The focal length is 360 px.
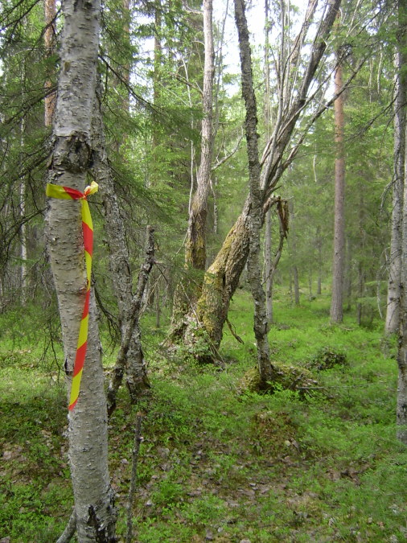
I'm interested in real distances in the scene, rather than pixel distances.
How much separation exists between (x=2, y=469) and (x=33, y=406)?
4.84ft

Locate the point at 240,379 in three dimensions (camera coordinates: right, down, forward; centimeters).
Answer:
(72, 207, 699)

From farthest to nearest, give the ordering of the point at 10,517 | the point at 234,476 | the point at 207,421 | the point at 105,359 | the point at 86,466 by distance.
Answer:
the point at 105,359 > the point at 207,421 > the point at 234,476 > the point at 10,517 > the point at 86,466

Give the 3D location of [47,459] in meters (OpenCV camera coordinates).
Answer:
(-1.87, 2.25, 4.34)

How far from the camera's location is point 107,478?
226cm

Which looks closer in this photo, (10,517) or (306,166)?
(10,517)

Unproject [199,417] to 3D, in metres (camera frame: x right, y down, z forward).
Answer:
(-0.06, 2.27, 5.64)

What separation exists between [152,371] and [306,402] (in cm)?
297

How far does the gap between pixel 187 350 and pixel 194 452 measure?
3.22 meters

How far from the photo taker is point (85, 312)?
206 cm

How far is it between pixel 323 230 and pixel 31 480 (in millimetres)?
17579

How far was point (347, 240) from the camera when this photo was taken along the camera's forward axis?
705 inches

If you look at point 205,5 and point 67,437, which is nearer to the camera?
point 67,437

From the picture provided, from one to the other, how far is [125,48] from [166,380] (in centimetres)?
556

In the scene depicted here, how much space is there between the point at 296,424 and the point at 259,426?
57 centimetres

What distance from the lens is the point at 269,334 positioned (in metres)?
12.7

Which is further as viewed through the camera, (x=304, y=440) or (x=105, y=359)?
(x=105, y=359)

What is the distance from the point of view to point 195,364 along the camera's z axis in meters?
7.82

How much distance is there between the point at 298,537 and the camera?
3393 millimetres

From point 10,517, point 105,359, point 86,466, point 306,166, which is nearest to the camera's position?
point 86,466

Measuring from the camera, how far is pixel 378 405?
6.45 meters

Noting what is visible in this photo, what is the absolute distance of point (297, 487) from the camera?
426cm

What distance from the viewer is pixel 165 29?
829cm
